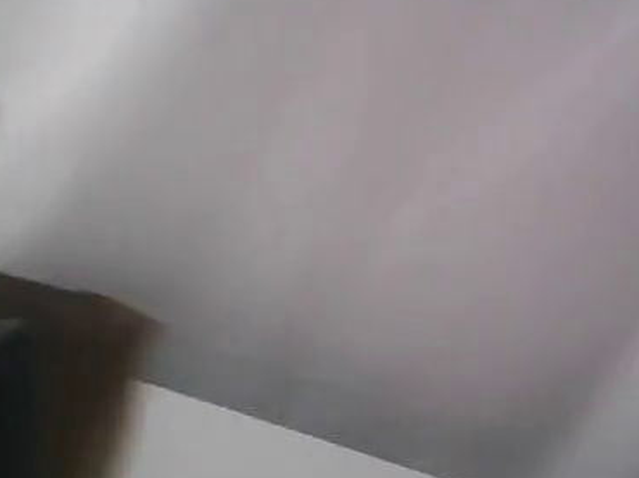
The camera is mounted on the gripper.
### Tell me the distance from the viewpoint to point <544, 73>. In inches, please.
23.1

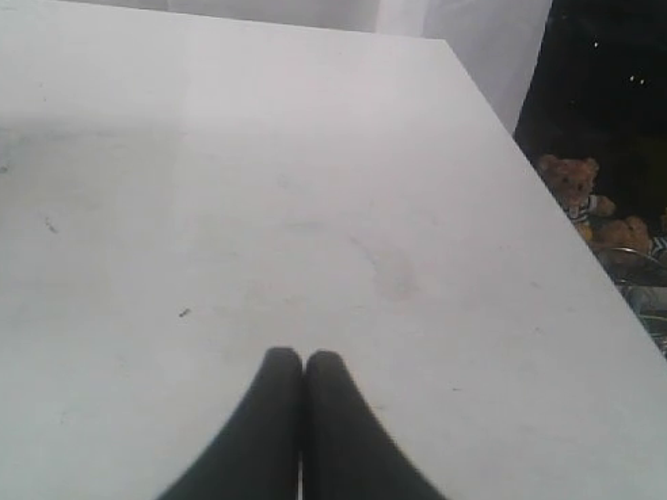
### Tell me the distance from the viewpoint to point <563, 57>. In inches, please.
102.5

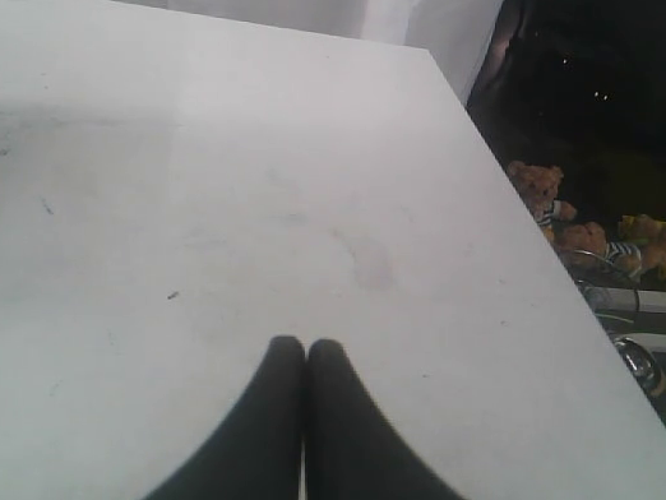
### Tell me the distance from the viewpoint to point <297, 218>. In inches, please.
16.6

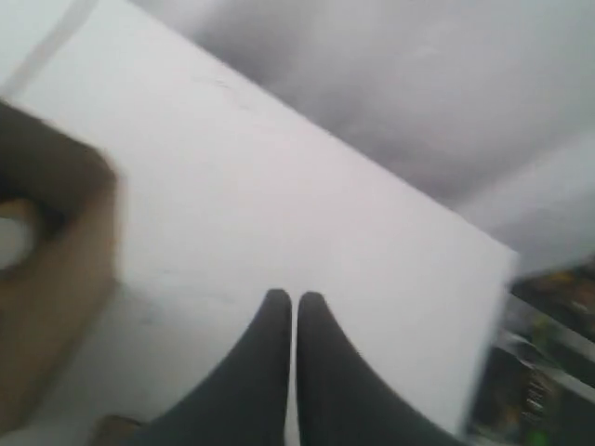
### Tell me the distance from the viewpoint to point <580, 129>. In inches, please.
21.2

